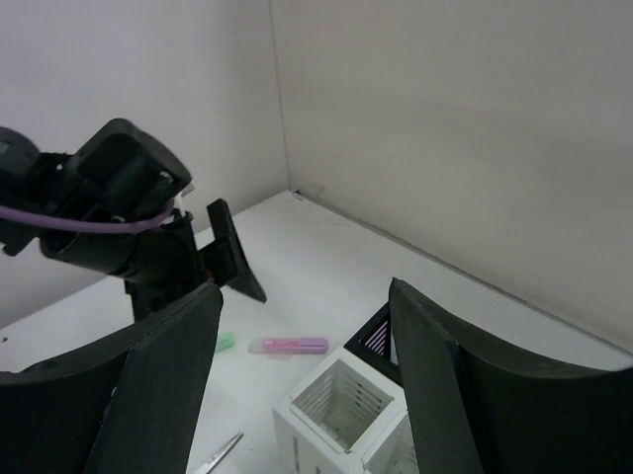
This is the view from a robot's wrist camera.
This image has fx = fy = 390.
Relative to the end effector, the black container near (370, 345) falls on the right.
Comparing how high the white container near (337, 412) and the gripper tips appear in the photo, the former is lower.
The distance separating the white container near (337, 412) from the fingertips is 388 mm.
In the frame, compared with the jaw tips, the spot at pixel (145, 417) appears lower.
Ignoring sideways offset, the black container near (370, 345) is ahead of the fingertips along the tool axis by 125 mm.
